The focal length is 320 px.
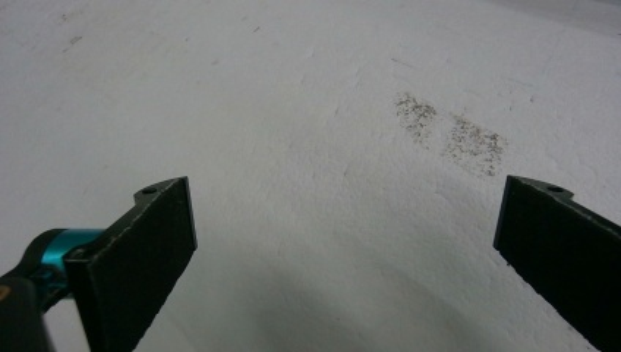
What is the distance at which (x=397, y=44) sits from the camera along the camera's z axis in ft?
0.552

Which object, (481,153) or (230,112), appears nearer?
(481,153)

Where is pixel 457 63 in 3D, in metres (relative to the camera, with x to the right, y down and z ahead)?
(0.073, -0.055, 0.157)

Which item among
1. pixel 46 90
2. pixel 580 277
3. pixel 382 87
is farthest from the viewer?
pixel 46 90

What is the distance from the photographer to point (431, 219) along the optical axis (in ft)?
0.405

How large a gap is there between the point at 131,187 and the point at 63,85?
0.098 m

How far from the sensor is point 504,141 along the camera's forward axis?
134mm

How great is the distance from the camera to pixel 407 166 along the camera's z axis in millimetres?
135

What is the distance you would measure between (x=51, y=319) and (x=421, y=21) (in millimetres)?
215

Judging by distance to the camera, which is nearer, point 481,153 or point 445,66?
point 481,153

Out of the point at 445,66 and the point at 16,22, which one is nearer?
the point at 445,66

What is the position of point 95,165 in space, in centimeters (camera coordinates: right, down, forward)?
(-10.9, -0.5, 16.0)

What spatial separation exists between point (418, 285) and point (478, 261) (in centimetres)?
2.3

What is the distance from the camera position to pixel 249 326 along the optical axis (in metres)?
0.115

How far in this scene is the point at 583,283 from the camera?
0.066 metres

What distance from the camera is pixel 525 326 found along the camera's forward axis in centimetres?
10.3

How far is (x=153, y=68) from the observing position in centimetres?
18.8

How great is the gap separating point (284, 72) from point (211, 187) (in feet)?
0.238

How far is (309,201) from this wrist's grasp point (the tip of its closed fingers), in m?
0.024

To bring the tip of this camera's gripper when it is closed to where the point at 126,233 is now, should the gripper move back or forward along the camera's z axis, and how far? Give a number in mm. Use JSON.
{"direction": "back", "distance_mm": 47}

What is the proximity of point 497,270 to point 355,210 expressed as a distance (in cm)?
5.5

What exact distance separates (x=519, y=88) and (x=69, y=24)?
0.933 feet

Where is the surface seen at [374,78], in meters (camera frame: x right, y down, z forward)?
(0.032, -0.049, 0.160)

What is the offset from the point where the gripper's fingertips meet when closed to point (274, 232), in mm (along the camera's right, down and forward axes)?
(-23, 17, 18)

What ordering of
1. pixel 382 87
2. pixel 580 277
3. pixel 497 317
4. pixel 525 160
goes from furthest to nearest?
pixel 382 87, pixel 525 160, pixel 497 317, pixel 580 277

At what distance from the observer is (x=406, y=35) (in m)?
0.170

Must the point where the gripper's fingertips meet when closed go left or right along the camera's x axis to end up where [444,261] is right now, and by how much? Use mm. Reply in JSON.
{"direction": "right", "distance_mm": 40}
